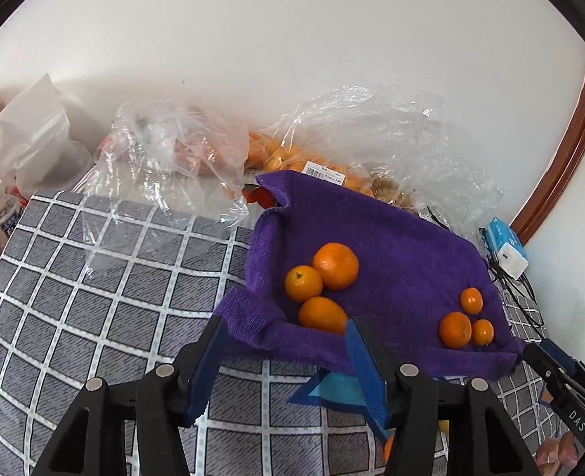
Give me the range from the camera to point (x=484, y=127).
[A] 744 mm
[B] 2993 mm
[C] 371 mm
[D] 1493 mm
C

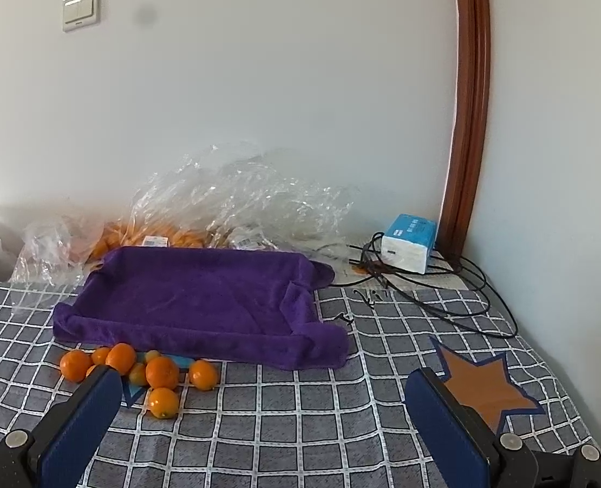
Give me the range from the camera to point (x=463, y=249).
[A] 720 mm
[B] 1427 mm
A

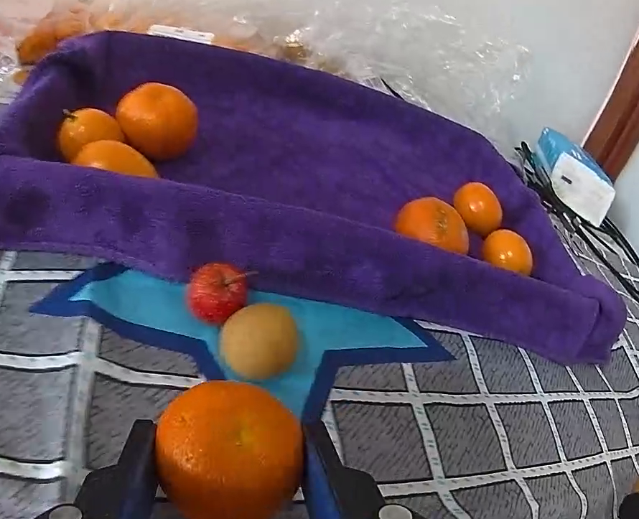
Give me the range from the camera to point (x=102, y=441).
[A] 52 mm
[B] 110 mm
B

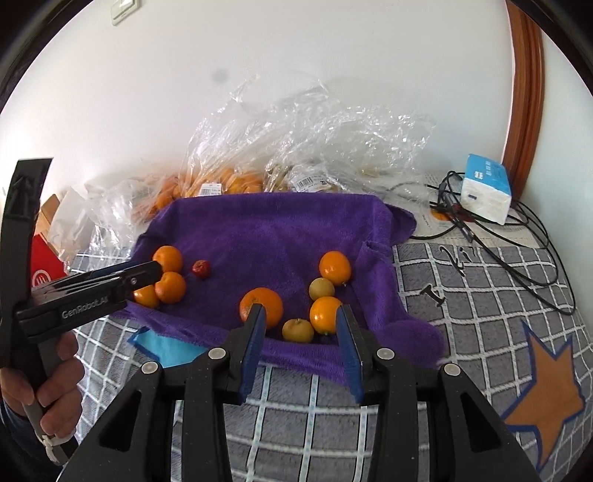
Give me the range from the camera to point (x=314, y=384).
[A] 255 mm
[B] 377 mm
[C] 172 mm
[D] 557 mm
C

